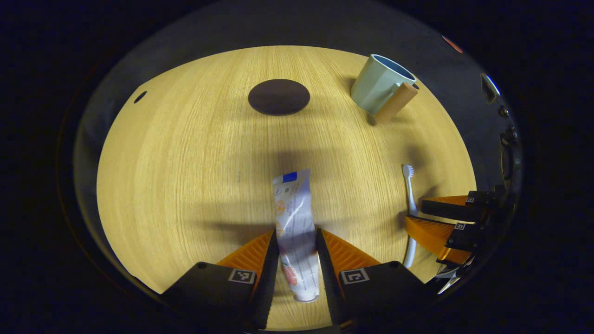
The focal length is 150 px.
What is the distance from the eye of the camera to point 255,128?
185 millimetres

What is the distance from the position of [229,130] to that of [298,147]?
0.097 meters

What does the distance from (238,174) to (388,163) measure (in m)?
0.211

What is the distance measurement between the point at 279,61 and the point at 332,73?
12.2 centimetres

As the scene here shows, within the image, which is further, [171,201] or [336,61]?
[336,61]

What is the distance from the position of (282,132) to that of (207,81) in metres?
0.228

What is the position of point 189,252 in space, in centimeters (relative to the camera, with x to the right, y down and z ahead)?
(-14.4, 12.3, 12.9)

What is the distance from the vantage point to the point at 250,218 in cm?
15.4

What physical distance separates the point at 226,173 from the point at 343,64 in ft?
1.263

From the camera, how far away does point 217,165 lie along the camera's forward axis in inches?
6.54

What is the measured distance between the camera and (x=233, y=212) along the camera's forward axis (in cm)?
15.3

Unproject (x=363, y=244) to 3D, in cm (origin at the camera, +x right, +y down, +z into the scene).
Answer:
(8.6, 10.9, 15.8)

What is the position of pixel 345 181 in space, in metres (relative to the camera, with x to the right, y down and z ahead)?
(0.060, 0.015, 0.178)

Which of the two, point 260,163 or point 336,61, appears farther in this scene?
point 336,61

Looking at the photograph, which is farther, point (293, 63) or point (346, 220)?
point (293, 63)

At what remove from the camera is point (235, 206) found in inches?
6.13

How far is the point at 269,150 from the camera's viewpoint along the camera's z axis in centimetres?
17.8

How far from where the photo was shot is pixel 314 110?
7.95 inches

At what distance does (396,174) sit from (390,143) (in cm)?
6.1

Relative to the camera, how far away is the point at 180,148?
0.548 ft

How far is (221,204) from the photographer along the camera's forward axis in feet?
0.505
